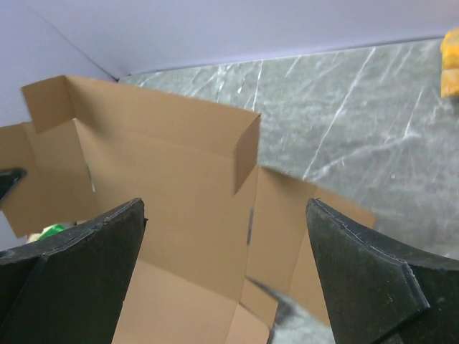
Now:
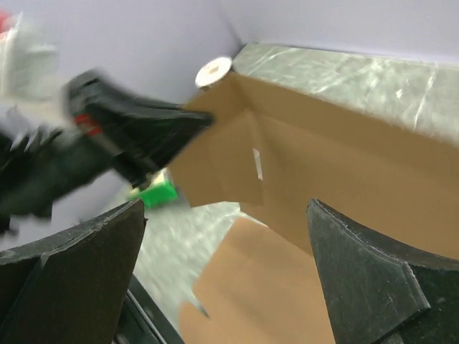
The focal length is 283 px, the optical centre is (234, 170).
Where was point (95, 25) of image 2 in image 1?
out of view
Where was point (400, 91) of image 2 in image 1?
[240, 88]
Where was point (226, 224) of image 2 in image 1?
hidden
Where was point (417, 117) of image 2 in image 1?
[253, 107]
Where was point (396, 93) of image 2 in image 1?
[237, 90]
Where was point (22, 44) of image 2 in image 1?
out of view
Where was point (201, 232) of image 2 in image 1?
hidden
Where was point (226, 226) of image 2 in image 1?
hidden
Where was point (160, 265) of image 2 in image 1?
hidden
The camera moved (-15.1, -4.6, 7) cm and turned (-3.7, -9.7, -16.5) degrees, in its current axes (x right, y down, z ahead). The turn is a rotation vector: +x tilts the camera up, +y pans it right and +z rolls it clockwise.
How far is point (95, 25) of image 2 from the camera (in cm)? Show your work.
In image 1: out of view, so can't triangulate
Depth ≈ 63.3 cm
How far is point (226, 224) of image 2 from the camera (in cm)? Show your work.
In image 1: hidden, so can't triangulate
Depth ≈ 57.2 cm
